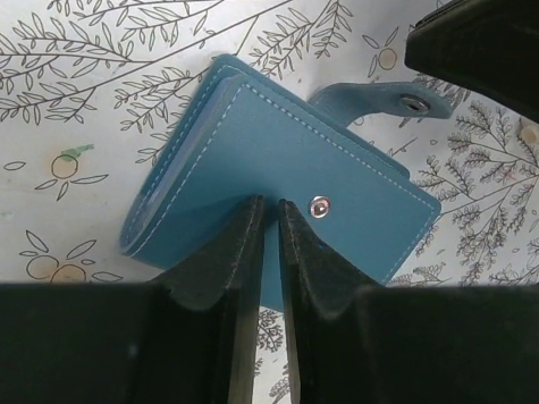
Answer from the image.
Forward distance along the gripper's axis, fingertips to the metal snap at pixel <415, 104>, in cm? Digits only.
2.0
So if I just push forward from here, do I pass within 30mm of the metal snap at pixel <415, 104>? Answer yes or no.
No.
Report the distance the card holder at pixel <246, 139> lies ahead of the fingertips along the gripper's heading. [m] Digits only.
0.015
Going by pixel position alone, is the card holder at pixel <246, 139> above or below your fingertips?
Above.
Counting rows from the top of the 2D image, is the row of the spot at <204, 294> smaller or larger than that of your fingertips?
Larger.
